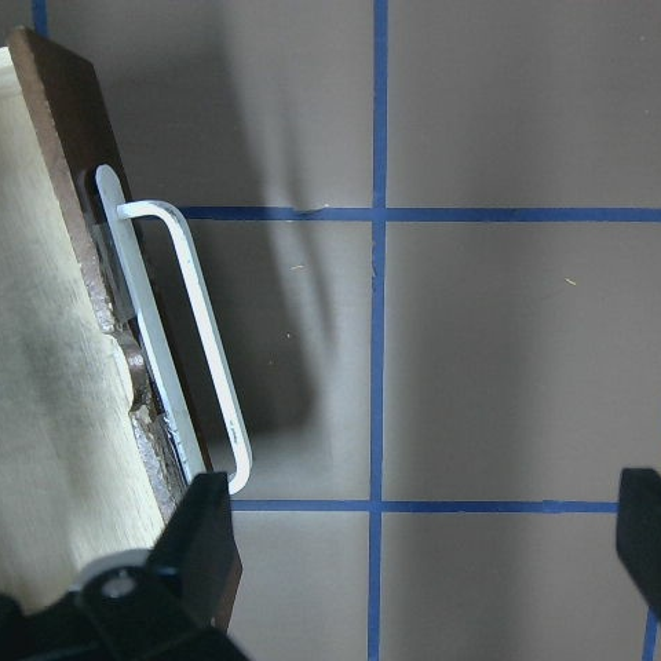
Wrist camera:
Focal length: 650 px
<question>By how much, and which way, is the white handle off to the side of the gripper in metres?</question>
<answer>left: 0.143 metres</answer>
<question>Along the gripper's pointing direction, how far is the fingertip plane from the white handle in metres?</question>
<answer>0.174 metres</answer>
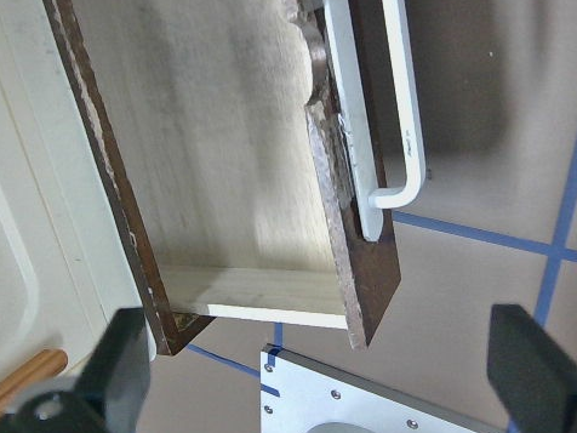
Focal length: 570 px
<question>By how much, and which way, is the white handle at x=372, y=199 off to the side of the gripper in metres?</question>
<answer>right: 0.036 metres</answer>
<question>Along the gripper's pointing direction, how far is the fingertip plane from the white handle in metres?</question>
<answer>0.145 metres</answer>
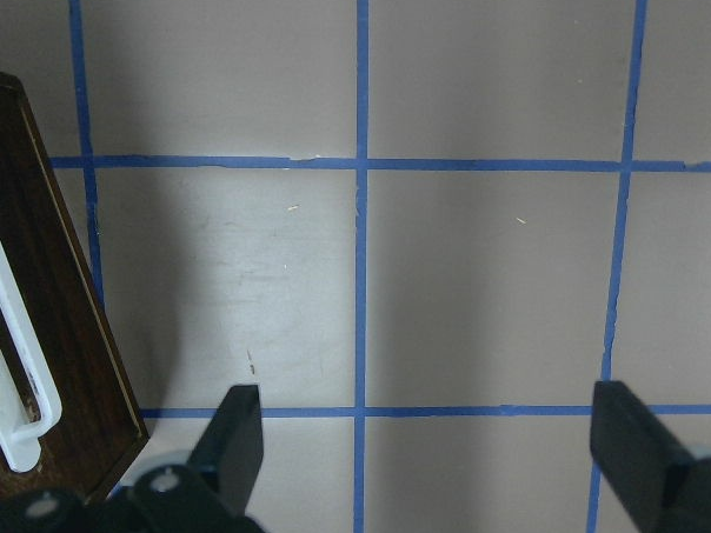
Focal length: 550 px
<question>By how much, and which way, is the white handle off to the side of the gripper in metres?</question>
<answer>left: 0.244 metres</answer>
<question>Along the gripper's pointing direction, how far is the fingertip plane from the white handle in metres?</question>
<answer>0.159 metres</answer>
